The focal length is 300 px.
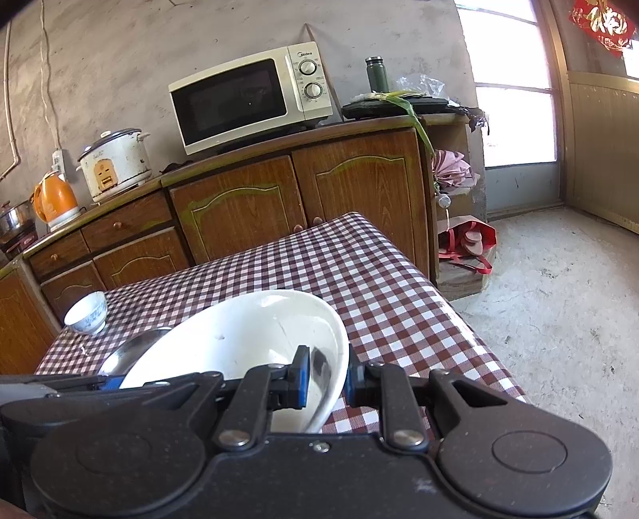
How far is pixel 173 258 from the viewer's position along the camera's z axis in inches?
34.14

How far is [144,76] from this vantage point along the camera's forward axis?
91.7cm

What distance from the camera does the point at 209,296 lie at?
0.58 m

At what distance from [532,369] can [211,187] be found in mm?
1084

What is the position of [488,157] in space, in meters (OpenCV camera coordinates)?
(0.988, -0.723, 1.444)

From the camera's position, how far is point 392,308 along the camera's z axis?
0.43m

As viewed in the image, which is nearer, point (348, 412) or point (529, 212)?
point (348, 412)

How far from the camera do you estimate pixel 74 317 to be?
1.742 ft

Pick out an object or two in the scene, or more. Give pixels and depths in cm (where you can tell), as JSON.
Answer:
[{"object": "orange kettle", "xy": [56, 199]}, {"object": "steel plate", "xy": [132, 351], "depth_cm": 44.1}, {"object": "white bowl", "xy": [239, 335], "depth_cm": 18.4}]

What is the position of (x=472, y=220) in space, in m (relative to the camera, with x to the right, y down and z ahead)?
(0.612, -0.239, 1.075)

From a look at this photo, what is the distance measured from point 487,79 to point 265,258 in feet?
5.33

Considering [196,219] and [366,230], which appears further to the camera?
[196,219]

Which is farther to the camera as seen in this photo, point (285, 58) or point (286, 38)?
point (286, 38)

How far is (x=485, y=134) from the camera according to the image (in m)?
1.38

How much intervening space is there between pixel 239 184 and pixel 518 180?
1.68m

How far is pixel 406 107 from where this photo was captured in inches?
26.45

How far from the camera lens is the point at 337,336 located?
128 mm

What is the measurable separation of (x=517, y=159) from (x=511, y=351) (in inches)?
53.63
